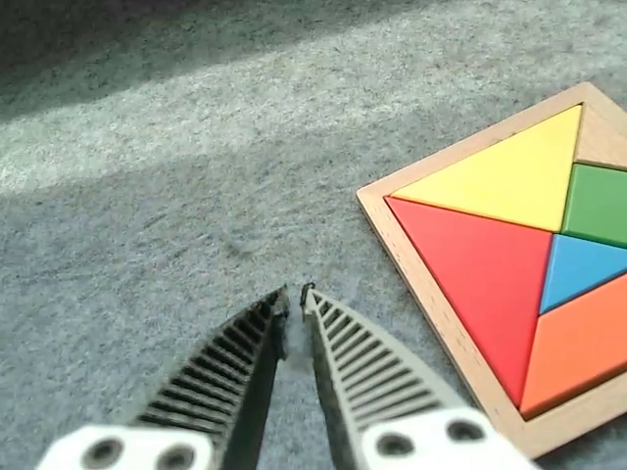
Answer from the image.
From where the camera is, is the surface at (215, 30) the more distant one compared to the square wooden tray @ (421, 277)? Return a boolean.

True

